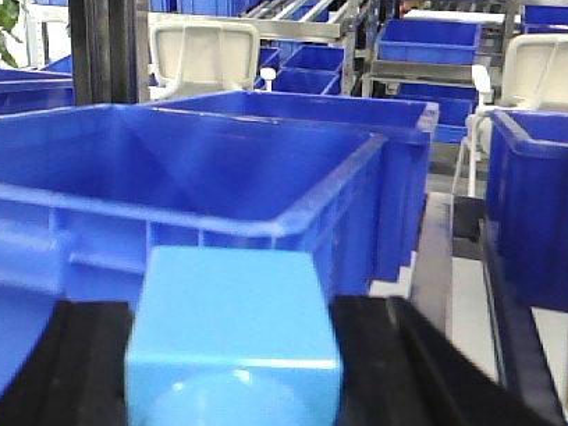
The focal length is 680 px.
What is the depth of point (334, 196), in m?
0.41
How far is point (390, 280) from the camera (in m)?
0.73
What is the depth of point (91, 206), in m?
0.33
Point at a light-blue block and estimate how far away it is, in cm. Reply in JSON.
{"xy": [230, 316], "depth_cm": 10.2}
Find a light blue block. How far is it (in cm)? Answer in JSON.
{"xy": [230, 379], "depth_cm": 9.3}
